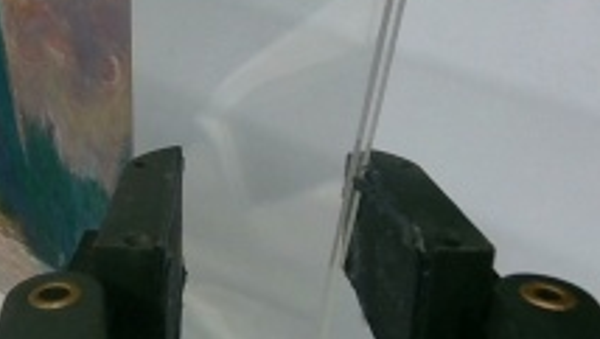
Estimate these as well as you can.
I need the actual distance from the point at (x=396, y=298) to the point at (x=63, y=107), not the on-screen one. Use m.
~0.092m
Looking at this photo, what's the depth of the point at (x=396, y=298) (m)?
~0.084m
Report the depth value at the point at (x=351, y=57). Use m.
~0.083m
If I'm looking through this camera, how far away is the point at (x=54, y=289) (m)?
~0.069m
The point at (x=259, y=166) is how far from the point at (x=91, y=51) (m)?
~0.046m
